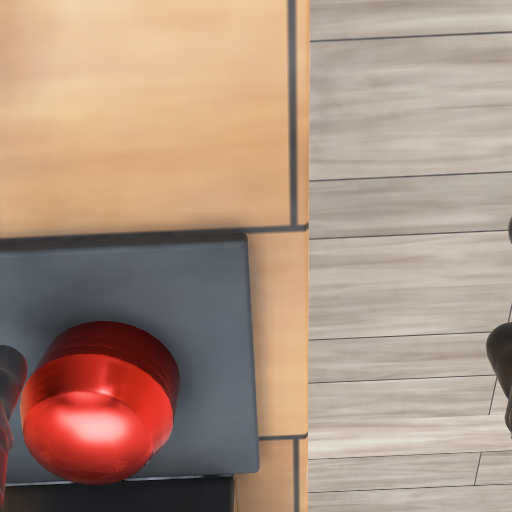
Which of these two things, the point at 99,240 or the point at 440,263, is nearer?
the point at 99,240

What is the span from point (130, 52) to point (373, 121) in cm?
88.0

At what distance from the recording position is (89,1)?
12.9 centimetres

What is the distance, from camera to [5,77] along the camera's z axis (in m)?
0.14

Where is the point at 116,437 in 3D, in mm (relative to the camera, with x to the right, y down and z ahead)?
(-40, 52, 140)

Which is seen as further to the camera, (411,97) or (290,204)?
(411,97)

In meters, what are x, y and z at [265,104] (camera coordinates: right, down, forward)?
(0.003, -0.044, 0.141)

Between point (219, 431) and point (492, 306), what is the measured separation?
1.10 metres

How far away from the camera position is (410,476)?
4.472 ft

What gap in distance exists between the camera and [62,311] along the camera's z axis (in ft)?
0.52

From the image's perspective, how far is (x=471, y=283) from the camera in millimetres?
1105

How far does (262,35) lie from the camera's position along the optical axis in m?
0.13

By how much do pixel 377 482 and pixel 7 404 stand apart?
143.8cm

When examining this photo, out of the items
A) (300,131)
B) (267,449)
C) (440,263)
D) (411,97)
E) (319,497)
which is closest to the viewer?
(300,131)

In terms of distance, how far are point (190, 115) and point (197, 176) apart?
0.060ft

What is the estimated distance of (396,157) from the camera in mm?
980

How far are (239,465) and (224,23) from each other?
0.15 m

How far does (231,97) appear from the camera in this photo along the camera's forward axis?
140 mm

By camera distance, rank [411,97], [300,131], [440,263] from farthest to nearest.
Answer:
1. [440,263]
2. [411,97]
3. [300,131]

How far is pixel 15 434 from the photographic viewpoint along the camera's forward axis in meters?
0.18

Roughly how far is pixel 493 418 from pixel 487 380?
0.13 m

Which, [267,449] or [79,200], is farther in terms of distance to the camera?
[267,449]

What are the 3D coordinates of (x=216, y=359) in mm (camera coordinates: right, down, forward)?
(-14, 36, 168)
